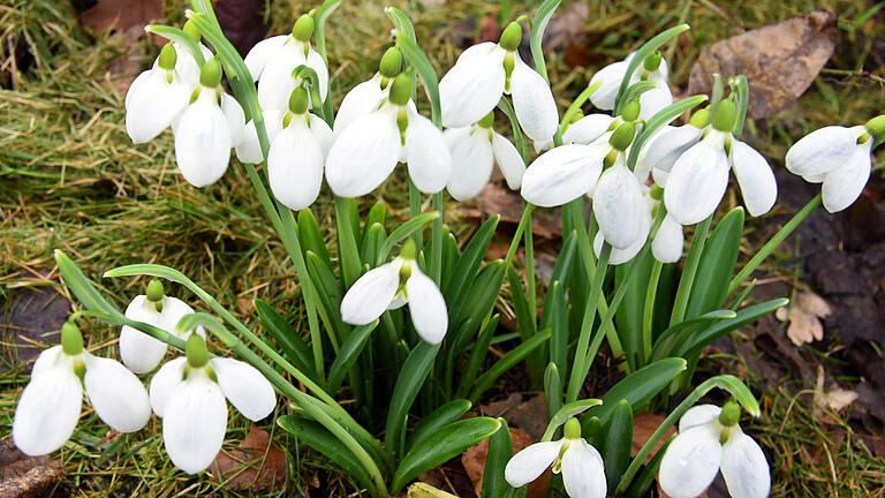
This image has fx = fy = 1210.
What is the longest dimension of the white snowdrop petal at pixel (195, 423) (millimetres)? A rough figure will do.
close to 21mm
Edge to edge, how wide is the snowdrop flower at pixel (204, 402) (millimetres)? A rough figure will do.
That'd be about 25mm.
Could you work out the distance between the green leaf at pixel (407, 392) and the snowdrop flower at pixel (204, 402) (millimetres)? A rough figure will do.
They're about 83mm apart.
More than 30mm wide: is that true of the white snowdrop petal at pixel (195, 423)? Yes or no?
No.
